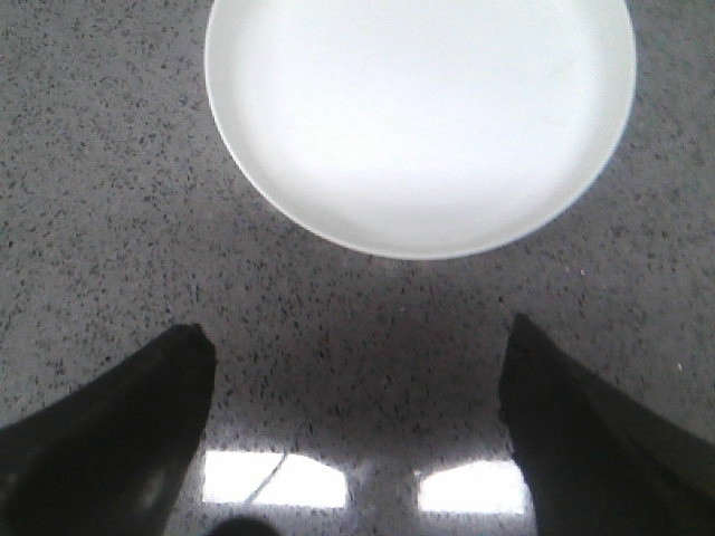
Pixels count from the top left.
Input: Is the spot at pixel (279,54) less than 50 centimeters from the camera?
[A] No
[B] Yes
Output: B
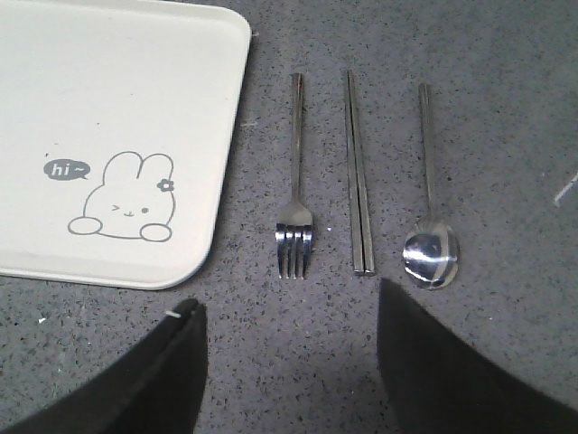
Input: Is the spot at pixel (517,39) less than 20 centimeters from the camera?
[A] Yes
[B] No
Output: B
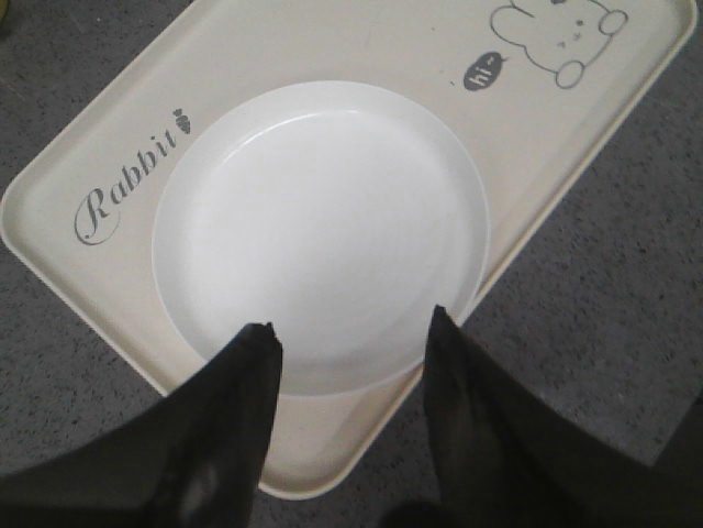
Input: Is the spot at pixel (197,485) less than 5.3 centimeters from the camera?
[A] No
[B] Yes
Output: A
